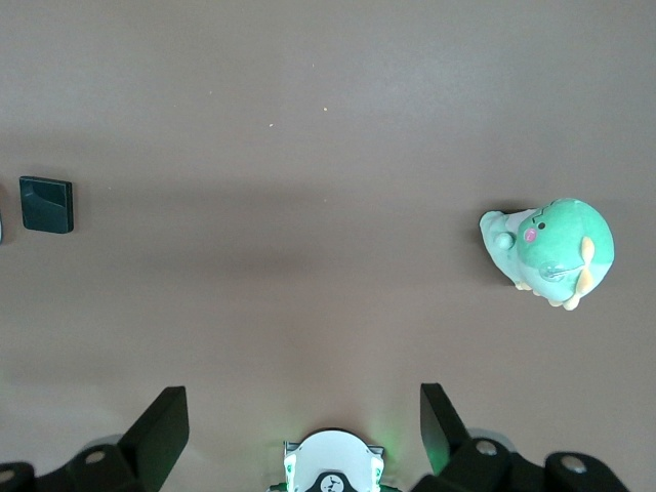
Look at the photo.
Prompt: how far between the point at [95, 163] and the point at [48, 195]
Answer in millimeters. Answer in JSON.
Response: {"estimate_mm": 88}

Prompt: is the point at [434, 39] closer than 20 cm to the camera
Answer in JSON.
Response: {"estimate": false}

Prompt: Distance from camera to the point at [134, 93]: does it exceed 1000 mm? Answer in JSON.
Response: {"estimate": false}

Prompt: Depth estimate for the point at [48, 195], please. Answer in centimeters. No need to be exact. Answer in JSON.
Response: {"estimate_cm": 61}

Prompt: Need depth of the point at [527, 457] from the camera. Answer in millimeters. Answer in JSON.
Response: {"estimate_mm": 735}

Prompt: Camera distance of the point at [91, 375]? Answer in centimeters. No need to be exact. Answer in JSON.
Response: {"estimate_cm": 72}

